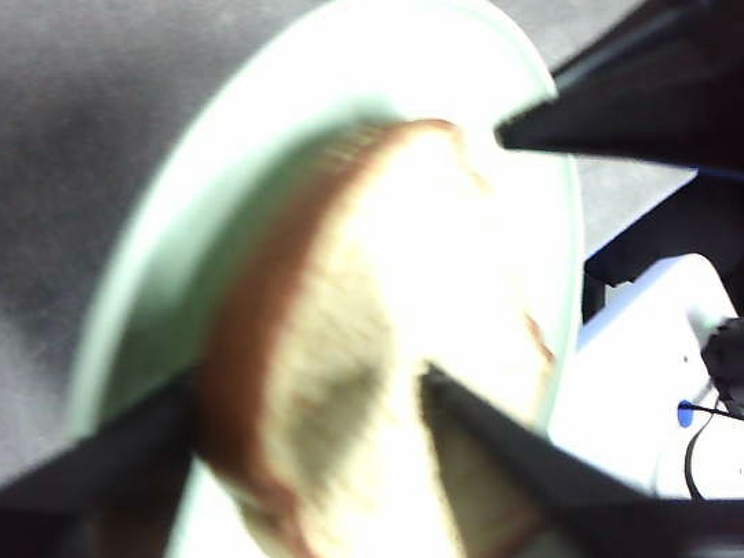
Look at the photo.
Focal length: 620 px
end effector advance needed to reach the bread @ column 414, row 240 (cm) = 0.8
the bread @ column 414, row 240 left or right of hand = right
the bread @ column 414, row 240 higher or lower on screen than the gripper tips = higher
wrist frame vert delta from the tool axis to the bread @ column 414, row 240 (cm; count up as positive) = 2.9
